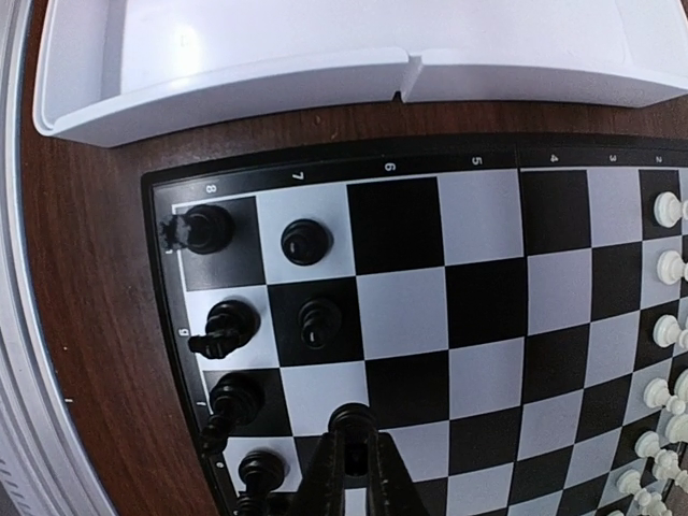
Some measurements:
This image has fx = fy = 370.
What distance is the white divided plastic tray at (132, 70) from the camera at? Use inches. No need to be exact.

about 5 in

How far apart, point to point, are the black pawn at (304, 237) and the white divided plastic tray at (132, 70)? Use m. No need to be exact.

about 0.11 m

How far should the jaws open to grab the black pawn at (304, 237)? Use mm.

about 16 mm

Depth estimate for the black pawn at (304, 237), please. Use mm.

about 120 mm

